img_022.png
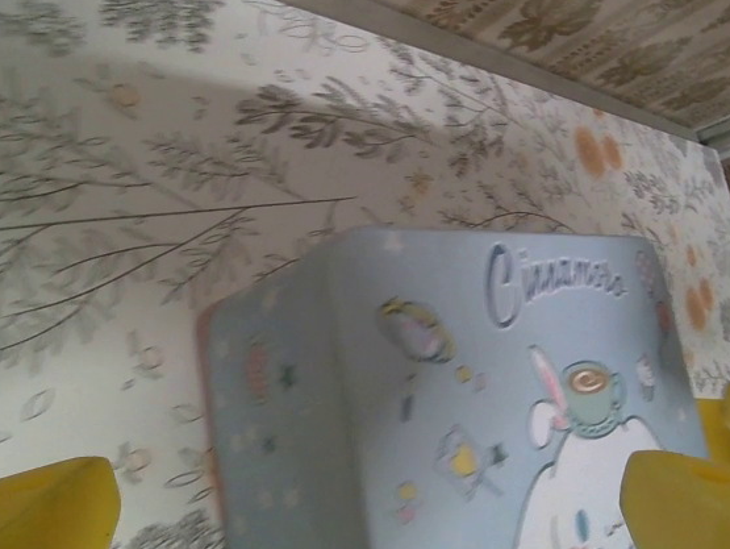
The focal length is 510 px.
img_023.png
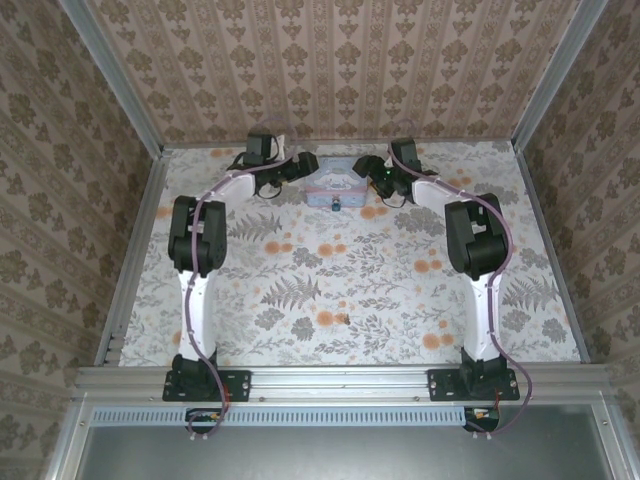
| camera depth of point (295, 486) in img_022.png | 113 mm. |
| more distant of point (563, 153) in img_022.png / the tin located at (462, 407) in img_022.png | Point (563, 153) in img_022.png. |
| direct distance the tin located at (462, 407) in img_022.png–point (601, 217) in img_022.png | 295 mm. |
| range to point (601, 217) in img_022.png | 363 mm. |
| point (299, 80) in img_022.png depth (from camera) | 212 mm. |
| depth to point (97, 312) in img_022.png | 143 mm. |
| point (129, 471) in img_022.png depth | 138 mm. |
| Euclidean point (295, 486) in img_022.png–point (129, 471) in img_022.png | 55 mm. |
